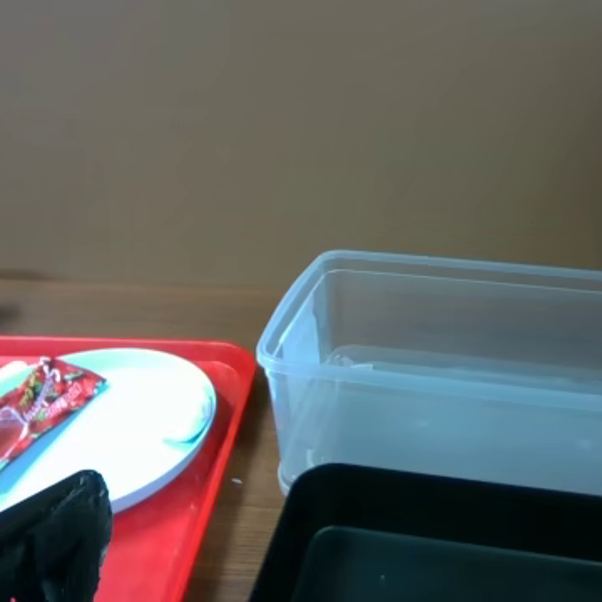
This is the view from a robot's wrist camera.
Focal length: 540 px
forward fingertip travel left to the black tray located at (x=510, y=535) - 152 mm
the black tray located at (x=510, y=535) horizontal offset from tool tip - 79 mm to the right
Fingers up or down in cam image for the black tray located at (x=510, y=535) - down
